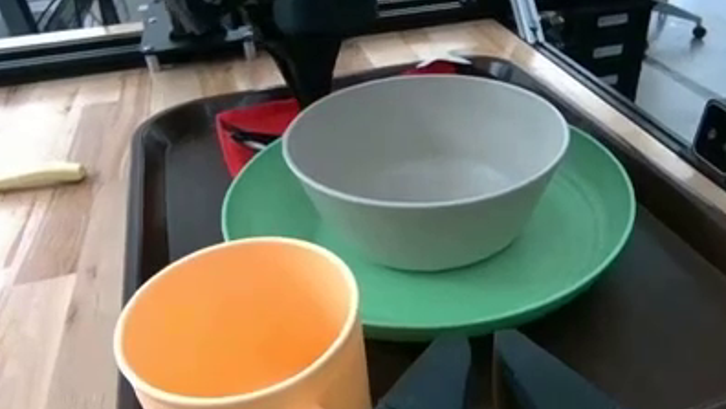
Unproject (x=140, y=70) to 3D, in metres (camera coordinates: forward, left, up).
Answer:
(0.722, 0.249, 0.150)

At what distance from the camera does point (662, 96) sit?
95.52 inches

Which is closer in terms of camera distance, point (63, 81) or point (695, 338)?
point (695, 338)

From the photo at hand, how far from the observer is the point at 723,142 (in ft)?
1.339

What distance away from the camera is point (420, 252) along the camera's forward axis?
0.338 metres

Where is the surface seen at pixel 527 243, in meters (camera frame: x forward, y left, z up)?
(0.368, -0.105, -0.024)

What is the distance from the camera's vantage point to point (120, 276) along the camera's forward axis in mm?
403

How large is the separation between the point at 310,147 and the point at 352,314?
0.658 ft

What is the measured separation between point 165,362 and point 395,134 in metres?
0.253

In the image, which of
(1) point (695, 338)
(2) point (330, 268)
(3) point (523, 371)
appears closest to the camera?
(3) point (523, 371)

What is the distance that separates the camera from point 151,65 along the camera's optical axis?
0.715 metres

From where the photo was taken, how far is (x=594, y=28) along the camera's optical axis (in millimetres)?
801

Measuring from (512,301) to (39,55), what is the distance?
0.649 m

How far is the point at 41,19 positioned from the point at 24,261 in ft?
5.249

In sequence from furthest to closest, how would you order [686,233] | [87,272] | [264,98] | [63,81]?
[63,81] > [264,98] > [87,272] > [686,233]

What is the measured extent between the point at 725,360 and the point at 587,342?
70mm

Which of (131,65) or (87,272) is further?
(131,65)

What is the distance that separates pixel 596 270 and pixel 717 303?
3.33 inches

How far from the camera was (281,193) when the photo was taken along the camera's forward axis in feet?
1.390

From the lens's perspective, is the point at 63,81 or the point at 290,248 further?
the point at 63,81

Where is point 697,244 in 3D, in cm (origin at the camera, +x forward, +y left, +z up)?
(35.2, -21.2, -2.5)

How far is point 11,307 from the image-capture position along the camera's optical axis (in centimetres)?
38.8

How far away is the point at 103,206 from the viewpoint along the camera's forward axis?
0.480 metres
